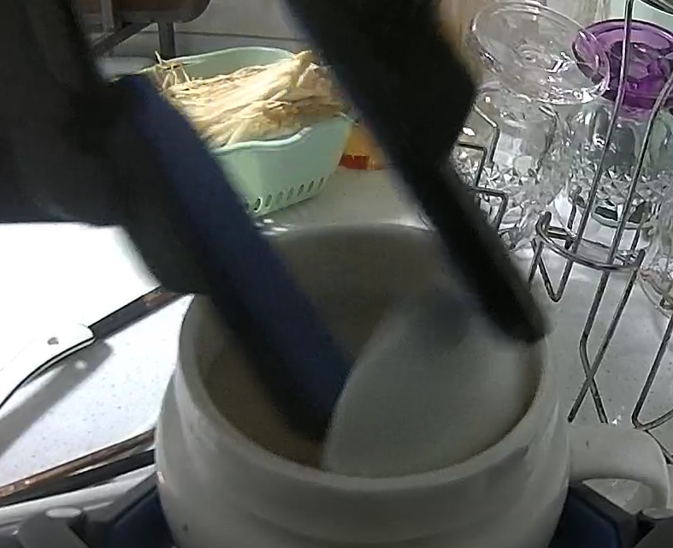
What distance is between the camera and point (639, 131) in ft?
0.777

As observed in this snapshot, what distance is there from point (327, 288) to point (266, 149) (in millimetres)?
195

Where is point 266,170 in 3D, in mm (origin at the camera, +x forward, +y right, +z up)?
(314, -35, 52)

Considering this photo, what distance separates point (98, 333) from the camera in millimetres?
280

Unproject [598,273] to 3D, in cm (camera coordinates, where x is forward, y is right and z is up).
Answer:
(31.8, 14.0, 0.2)

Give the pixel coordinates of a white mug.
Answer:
(360, 485)

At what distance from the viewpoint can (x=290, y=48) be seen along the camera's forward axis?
0.492 metres

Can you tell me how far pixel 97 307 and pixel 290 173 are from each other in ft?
0.394

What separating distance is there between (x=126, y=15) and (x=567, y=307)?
35.0cm

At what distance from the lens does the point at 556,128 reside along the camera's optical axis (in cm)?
24.3

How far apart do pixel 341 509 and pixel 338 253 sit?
57 millimetres

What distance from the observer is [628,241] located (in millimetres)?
277

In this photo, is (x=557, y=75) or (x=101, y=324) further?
(x=101, y=324)

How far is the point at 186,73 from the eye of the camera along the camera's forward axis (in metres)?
0.389

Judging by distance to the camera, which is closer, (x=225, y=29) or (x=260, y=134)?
(x=260, y=134)

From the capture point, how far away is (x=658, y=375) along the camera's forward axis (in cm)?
26.3

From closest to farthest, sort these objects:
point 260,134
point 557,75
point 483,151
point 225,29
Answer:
point 557,75 → point 483,151 → point 260,134 → point 225,29

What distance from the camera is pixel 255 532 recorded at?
0.076 metres
